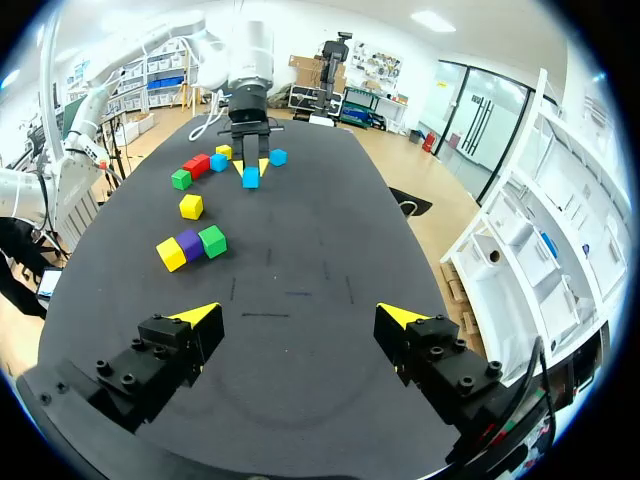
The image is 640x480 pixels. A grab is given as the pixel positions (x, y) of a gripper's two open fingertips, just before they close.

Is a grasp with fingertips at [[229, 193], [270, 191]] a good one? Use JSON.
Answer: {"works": false, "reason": "misses"}

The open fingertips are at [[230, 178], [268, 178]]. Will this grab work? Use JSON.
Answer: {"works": true}

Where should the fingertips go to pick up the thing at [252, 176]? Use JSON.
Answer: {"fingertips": [[237, 181], [265, 175]]}

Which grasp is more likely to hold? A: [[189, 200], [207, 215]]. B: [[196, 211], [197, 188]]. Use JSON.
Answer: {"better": "A", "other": "finger_hits_object"}

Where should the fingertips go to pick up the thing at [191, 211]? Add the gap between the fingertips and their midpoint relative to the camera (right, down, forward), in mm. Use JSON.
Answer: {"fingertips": [[175, 207], [214, 210]], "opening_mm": 78, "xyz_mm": [-197, -42, 334]}

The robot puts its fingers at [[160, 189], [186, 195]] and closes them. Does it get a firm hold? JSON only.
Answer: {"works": false, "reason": "misses"}

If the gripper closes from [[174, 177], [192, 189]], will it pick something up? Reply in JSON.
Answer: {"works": true}

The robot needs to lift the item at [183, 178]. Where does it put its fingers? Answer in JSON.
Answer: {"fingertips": [[169, 180], [193, 186]]}

